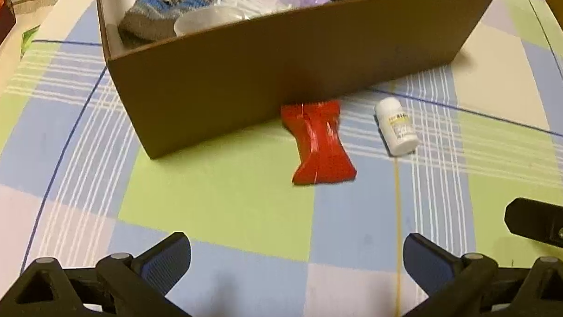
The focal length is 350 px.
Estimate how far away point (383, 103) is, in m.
0.300
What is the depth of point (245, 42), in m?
0.198
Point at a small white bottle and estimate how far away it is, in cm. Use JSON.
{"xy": [395, 128], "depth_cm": 28.5}
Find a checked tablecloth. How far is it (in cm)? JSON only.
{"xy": [222, 211], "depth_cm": 25.2}
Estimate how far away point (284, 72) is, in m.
0.245
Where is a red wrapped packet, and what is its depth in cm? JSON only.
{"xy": [318, 144], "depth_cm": 26.1}
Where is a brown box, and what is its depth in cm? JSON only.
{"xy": [287, 76], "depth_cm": 25.1}
